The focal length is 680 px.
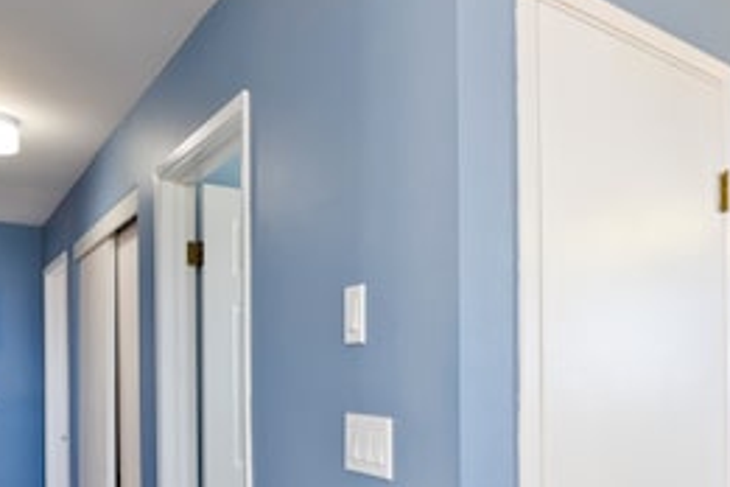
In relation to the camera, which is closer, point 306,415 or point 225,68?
point 306,415

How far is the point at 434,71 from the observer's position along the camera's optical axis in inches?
52.1

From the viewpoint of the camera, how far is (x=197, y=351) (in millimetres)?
2780

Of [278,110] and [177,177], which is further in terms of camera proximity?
[177,177]

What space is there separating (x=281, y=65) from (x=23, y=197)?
365cm

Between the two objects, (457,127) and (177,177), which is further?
(177,177)

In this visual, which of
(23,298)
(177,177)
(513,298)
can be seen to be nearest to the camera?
(513,298)

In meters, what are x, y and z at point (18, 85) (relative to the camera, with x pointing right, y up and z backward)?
(-1.33, 0.57, -3.18)

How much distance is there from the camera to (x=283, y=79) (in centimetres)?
190

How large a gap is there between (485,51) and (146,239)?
2.03 m

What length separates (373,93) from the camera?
4.95ft

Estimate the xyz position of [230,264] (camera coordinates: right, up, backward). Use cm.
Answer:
(-51, -12, -288)

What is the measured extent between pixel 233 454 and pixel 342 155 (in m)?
1.62

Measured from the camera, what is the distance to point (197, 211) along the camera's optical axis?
2835 mm

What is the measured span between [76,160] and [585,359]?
350 centimetres

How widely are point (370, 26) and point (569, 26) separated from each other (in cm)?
41

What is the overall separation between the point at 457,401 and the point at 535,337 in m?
0.21

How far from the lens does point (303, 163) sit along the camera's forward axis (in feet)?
5.80

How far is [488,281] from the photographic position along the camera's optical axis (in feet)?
4.02

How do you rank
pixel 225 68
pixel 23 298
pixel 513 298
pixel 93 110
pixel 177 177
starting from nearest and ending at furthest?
pixel 513 298 → pixel 225 68 → pixel 177 177 → pixel 93 110 → pixel 23 298

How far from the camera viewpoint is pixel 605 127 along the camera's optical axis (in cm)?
143

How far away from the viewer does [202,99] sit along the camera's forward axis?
2.48 metres

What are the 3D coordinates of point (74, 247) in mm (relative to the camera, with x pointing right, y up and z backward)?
(-1661, -90, -4447)
